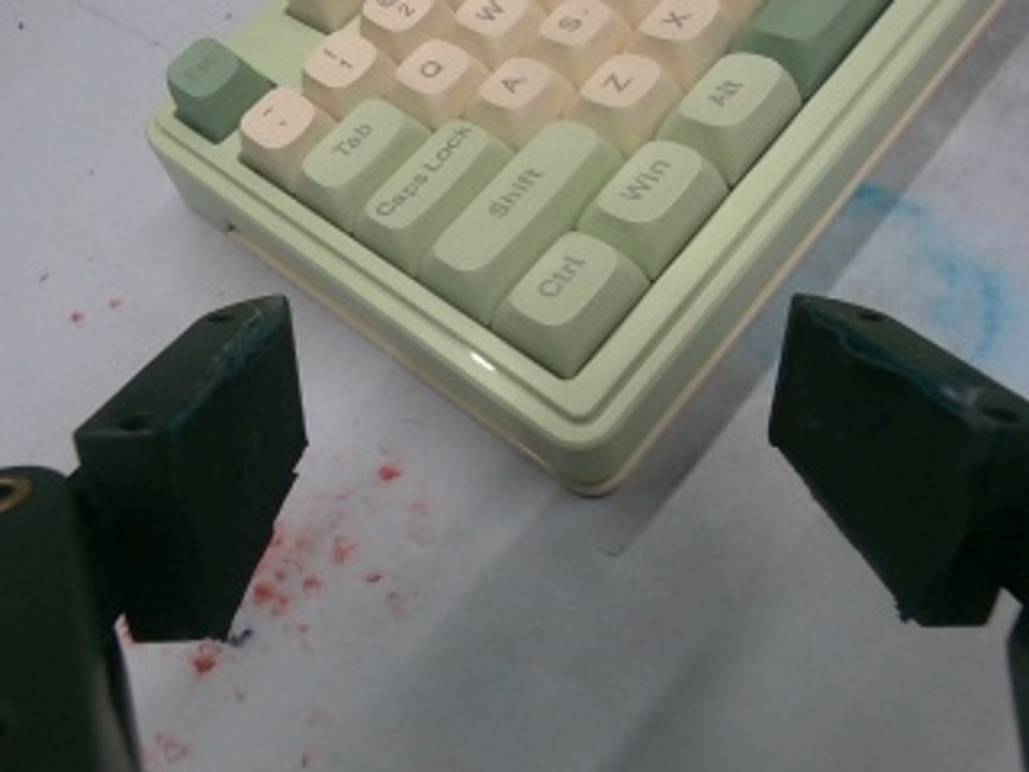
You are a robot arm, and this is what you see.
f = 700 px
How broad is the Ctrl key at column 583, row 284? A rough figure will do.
2 centimeters
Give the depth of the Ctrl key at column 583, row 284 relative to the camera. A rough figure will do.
11 centimeters
